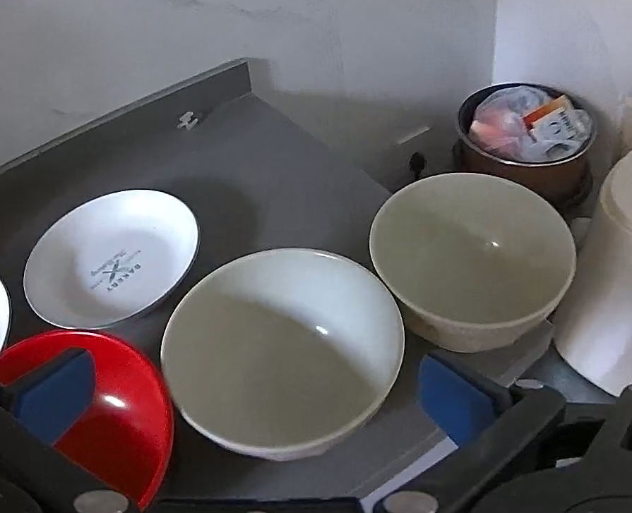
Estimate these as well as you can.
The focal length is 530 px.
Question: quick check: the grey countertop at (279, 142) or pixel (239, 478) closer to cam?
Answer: Pixel (239, 478).

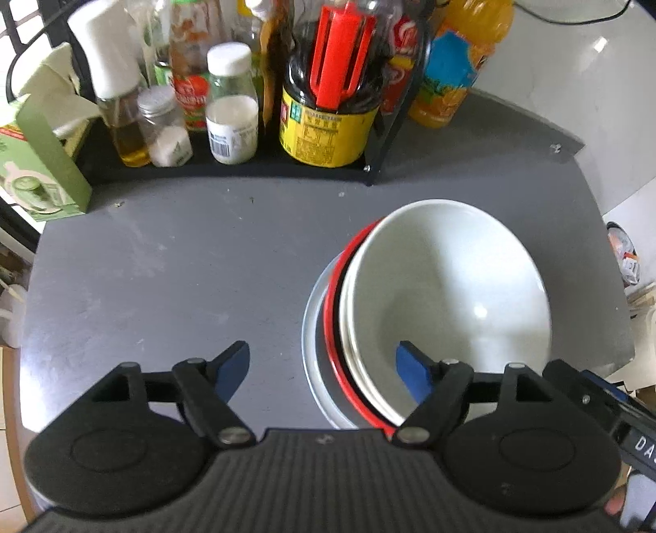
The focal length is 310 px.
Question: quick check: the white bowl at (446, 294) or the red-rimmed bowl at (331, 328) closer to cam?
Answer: The red-rimmed bowl.

